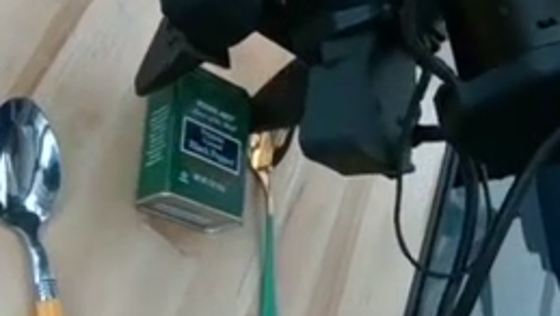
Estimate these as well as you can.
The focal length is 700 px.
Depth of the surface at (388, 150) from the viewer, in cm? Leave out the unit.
32.7
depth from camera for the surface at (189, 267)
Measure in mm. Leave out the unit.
399
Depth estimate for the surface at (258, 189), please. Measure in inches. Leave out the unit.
18.0
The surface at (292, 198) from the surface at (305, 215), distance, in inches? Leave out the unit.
0.6
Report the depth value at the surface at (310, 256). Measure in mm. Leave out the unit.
475
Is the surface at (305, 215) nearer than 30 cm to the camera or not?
No.
